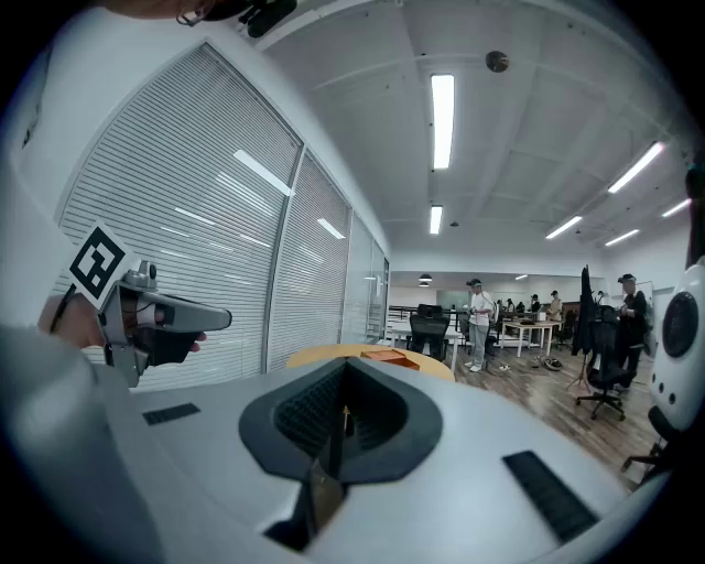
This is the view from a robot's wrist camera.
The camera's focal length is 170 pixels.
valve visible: no
